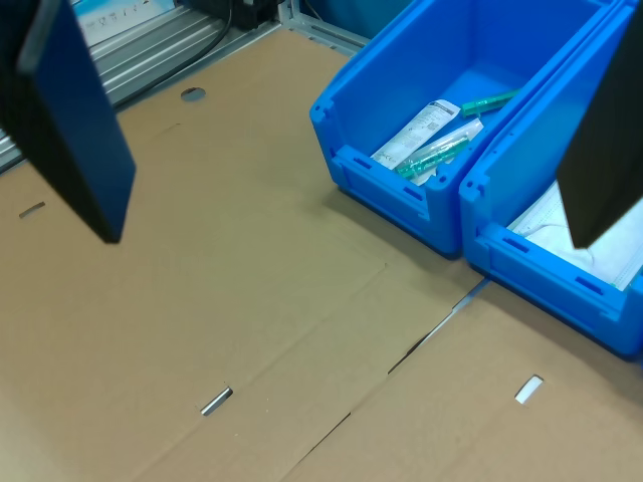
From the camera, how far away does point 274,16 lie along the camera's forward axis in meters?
0.860

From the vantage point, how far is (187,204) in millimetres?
629

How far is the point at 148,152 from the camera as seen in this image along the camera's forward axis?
69.4 centimetres

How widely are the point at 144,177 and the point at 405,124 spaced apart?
282mm

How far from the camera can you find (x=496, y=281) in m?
0.527

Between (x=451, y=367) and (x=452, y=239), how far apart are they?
107 millimetres

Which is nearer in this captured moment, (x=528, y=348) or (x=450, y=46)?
(x=528, y=348)

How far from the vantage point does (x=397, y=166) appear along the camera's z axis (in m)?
0.610

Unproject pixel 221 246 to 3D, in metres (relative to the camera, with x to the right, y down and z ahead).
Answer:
(-0.097, 0.006, 0.585)

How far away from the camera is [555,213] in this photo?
51.9cm

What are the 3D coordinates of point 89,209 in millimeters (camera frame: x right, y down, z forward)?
(-39, -5, 103)

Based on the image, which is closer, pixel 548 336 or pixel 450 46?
pixel 548 336

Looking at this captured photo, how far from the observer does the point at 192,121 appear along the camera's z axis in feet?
2.382

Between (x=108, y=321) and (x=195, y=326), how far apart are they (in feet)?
0.257

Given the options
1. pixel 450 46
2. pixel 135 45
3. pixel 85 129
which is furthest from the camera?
pixel 135 45

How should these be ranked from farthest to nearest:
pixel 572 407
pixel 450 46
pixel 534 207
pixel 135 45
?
pixel 135 45, pixel 450 46, pixel 534 207, pixel 572 407

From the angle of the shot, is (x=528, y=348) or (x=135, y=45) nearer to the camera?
(x=528, y=348)

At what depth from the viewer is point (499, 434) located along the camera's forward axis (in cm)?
43.7

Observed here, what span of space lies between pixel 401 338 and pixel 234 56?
0.484 meters

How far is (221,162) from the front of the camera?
0.670 m

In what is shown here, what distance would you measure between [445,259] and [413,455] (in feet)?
0.596

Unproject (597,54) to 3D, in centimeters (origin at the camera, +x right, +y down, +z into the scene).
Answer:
(21.6, -14.7, 49.6)

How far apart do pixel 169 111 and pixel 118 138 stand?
660 mm
